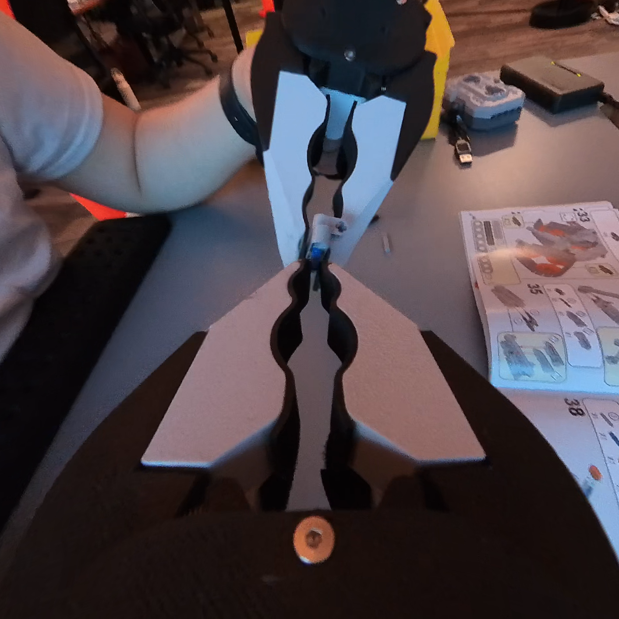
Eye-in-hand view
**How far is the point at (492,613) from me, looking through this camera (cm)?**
4.4 cm.

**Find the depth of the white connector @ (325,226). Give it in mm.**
147 mm.

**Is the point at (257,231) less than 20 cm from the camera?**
Nope.

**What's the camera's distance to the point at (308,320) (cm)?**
29.2 cm.

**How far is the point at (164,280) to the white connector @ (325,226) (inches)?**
10.3 in.

